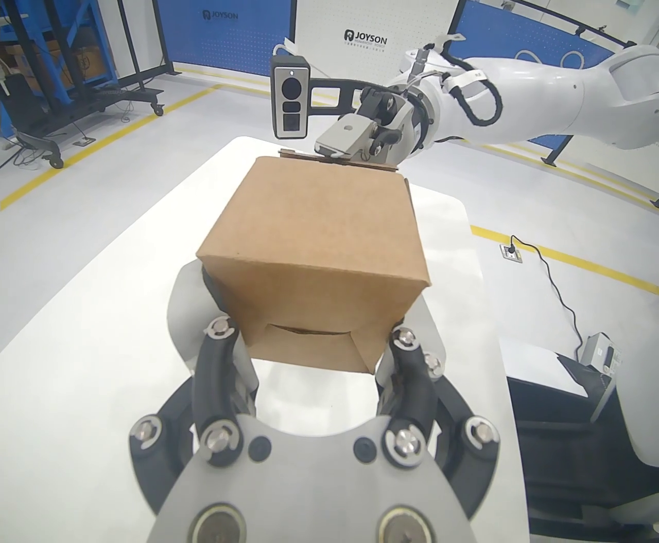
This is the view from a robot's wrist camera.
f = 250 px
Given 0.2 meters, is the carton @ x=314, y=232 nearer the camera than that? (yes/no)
Yes
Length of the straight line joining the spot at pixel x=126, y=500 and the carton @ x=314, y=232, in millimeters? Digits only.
278
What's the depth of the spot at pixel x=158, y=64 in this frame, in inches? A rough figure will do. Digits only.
105
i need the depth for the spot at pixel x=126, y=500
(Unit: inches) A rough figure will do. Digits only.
7
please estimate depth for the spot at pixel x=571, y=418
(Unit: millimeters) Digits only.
545
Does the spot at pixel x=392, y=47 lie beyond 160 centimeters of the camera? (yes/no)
Yes
